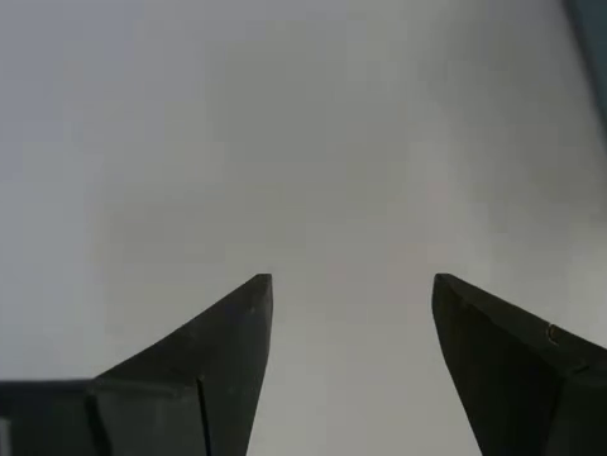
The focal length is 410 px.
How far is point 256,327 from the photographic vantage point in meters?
0.085

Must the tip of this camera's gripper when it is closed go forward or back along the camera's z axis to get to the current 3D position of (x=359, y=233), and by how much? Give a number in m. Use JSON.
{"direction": "forward", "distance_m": 0.065}

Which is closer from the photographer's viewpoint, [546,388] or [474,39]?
[546,388]

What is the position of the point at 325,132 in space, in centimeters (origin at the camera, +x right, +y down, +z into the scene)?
(0.9, -3.8, 16.5)

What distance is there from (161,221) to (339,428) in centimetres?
12.0

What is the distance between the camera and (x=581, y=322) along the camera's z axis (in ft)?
0.642

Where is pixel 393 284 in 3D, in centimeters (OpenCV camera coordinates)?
(4.0, 2.5, 17.9)

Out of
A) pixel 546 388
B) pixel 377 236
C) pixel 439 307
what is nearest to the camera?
pixel 546 388

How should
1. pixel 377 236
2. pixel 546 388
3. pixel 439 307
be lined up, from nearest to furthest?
pixel 546 388, pixel 439 307, pixel 377 236

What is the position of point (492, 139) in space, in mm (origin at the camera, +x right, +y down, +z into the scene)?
(83, -39, 175)

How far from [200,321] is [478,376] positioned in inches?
2.25

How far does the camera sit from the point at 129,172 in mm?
157

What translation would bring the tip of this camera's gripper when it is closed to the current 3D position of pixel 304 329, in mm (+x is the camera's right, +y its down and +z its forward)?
(-16, 26, 68)

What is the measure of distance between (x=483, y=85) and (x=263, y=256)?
0.118 m

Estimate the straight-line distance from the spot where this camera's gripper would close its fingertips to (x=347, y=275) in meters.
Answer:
0.067

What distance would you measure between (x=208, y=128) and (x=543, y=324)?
0.129 meters

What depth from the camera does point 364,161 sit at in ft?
0.554

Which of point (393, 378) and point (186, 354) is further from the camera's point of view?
point (393, 378)

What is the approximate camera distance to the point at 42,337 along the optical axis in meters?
0.162

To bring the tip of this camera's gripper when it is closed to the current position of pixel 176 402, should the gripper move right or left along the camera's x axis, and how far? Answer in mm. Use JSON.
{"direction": "left", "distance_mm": 31}

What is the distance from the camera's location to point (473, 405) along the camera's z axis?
8.5 cm

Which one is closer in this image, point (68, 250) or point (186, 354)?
point (186, 354)

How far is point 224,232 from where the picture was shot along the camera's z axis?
0.542 ft

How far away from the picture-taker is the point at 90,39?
0.148 metres

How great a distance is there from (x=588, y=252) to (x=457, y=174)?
0.081 meters

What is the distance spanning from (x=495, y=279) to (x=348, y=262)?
0.071 m

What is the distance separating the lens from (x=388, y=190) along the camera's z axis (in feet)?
0.565
